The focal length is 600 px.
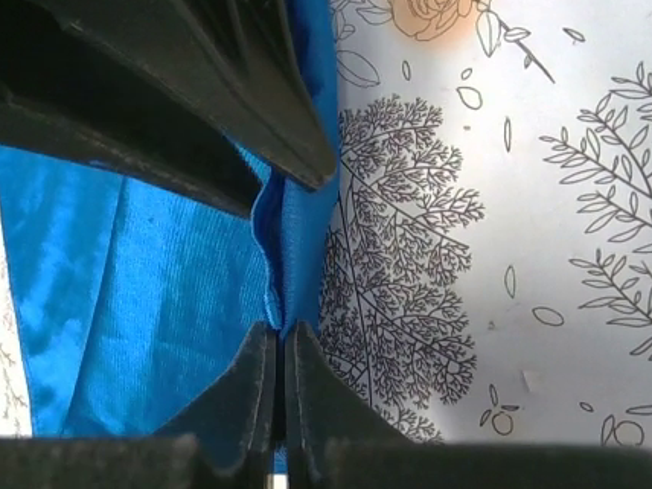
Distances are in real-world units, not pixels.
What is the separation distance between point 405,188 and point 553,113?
4.3 centimetres

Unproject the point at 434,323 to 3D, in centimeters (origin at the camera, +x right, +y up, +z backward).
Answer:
(2.9, -2.2, -16.4)

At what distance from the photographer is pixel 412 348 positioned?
168 mm

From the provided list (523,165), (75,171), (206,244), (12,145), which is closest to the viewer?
(12,145)

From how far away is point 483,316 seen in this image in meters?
0.16

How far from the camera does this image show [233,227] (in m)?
0.21

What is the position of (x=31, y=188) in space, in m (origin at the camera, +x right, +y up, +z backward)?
(-0.156, 0.030, -0.307)

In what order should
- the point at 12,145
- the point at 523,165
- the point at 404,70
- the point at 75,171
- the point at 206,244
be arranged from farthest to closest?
the point at 75,171 → the point at 206,244 → the point at 404,70 → the point at 523,165 → the point at 12,145

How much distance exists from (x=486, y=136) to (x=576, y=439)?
0.252 feet

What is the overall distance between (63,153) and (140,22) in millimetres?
42

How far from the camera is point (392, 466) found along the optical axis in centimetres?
3.3

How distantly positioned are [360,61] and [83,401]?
19.1cm

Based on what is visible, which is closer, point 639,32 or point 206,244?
point 639,32

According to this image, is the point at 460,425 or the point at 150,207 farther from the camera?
the point at 150,207

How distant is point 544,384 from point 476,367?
0.02 meters

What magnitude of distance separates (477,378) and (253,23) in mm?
103

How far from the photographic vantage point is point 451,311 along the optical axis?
16.2 centimetres

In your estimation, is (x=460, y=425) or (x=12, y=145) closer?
(x=12, y=145)

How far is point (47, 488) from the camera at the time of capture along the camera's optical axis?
31 millimetres

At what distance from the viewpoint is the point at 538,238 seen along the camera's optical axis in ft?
0.49

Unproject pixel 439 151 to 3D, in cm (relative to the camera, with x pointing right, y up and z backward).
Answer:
(3.1, 2.5, -16.6)

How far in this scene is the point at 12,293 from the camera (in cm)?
31.4

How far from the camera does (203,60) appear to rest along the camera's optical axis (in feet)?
0.37
